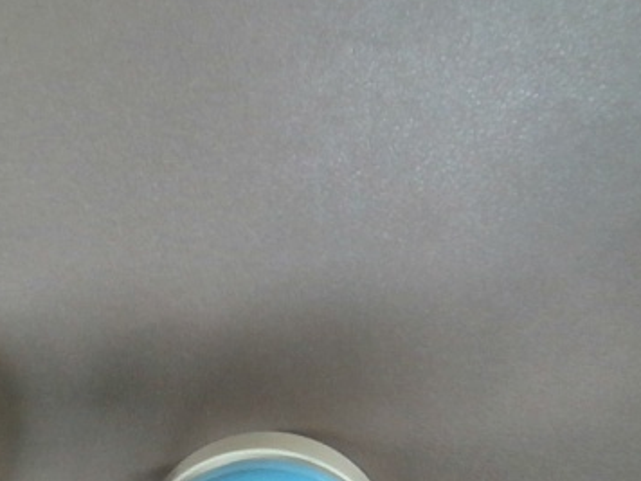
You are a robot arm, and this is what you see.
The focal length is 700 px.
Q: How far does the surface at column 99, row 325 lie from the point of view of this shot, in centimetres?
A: 16.3
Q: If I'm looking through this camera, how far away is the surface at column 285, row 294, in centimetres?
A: 16.3
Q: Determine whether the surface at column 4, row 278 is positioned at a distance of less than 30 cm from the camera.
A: Yes
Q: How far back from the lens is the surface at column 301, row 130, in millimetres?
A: 163
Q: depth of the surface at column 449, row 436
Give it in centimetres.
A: 16.4
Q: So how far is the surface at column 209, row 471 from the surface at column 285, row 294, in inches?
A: 1.7
